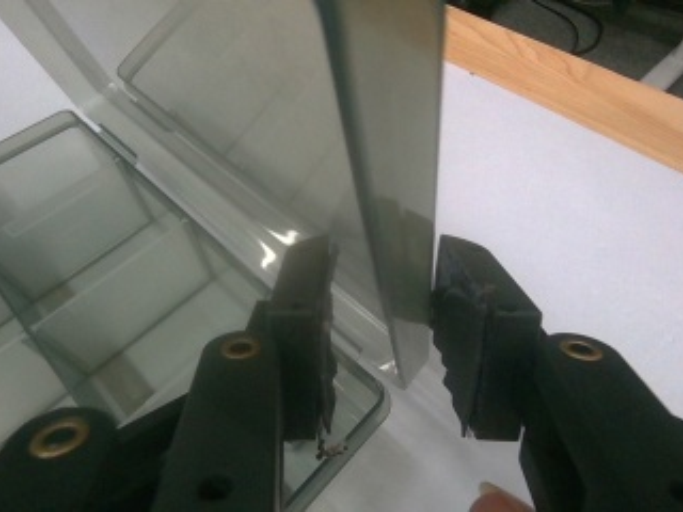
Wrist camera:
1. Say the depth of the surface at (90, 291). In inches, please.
6.1 in
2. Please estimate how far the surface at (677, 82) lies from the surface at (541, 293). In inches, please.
59.2 in
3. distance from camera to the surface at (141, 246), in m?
0.216 m
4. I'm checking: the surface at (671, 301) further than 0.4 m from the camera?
no
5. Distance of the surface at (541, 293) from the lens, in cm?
19.9 cm
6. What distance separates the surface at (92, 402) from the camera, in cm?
17.3 cm
